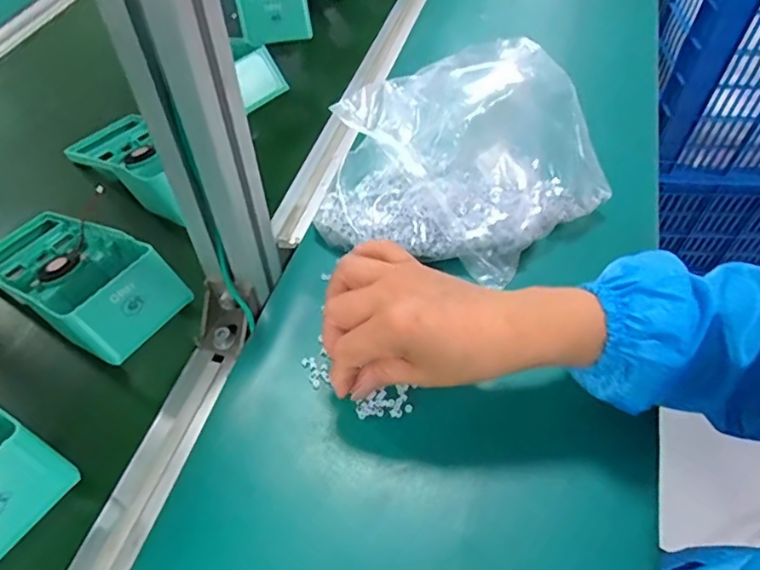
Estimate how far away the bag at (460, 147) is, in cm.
45.2
